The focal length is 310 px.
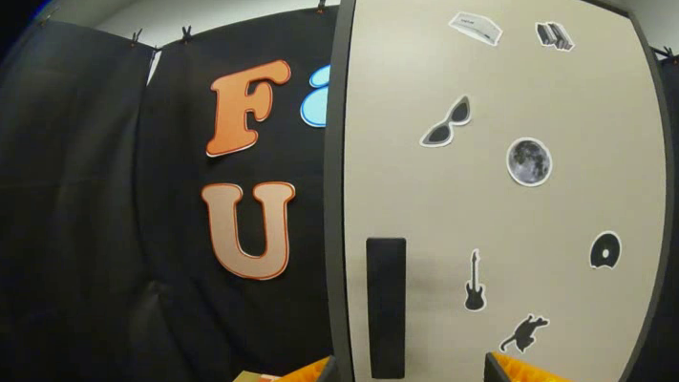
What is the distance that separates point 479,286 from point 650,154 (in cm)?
25.7

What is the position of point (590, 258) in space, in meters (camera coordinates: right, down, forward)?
(0.241, 0.069, 0.226)

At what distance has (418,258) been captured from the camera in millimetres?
268

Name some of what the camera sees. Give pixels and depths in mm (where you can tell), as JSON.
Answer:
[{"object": "dark handle", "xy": [387, 308]}, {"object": "shoe cabinet", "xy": [502, 227], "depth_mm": 249}]

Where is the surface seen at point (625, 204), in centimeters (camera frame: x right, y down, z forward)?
(28.1, 0.4, 21.6)

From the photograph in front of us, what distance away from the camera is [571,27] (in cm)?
22.7

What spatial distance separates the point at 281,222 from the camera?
0.872 meters

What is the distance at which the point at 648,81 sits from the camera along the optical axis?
202 mm

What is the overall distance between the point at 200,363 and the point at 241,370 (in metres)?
0.157

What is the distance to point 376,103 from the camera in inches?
10.96

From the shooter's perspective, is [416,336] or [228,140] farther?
[228,140]

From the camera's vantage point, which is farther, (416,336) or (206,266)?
(206,266)

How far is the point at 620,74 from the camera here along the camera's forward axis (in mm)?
215

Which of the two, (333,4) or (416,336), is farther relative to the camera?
(333,4)

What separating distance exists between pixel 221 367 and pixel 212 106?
3.367 feet

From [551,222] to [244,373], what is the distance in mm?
891

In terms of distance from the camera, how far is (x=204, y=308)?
0.938 m

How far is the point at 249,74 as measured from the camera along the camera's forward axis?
95.2 centimetres
